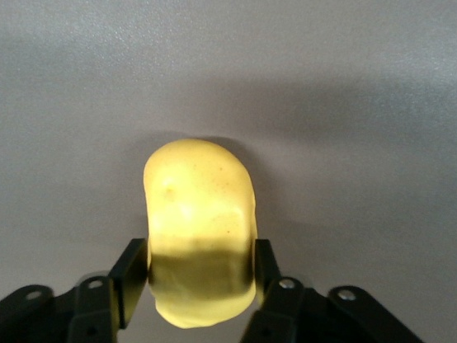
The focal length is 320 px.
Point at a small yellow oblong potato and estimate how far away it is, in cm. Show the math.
Location: (198, 186)
Edges: (196, 139), (206, 326)
Apparent size = √((206 − 196)² + (326 − 139)²) = 187 px
Physical size ≈ 8.8 cm
Distance = focal length × physical size ÷ apparent size = 320 × 8.8 ÷ 187 = 15.1 cm
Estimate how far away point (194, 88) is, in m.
0.160
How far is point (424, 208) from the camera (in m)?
0.162
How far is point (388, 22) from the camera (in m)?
0.145
